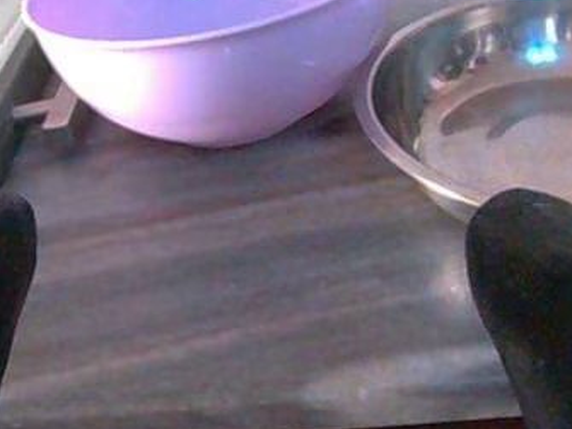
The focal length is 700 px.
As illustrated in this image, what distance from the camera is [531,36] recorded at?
0.262 meters

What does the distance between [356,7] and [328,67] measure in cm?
2.1

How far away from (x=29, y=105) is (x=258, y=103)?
0.118 meters

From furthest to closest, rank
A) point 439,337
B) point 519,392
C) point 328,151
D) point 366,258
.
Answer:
point 328,151, point 366,258, point 439,337, point 519,392

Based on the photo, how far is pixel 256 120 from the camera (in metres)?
0.231

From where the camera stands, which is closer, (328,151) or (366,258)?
(366,258)

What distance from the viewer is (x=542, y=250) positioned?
8.6cm

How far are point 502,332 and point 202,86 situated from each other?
0.140 metres

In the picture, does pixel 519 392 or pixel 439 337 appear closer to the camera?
pixel 519 392

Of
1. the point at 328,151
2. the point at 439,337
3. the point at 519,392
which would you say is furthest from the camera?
the point at 328,151

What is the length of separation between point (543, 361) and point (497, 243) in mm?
18

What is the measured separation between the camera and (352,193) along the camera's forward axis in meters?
0.231

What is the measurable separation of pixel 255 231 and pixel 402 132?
59 millimetres

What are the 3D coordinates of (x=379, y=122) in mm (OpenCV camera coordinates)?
(28, -28, 215)

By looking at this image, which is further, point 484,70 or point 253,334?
point 484,70

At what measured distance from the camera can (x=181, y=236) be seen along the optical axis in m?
0.227

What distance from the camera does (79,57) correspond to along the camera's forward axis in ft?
0.696

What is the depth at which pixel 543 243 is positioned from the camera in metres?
0.087

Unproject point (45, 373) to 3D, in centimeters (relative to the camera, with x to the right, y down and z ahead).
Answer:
(-6.9, 4.6, 19.2)

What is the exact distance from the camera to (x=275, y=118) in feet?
0.768

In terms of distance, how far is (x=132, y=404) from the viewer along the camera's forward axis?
18.2 cm

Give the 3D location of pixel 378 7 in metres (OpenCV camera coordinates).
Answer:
(0.030, -0.068, 0.228)

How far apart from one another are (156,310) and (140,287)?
0.037 ft
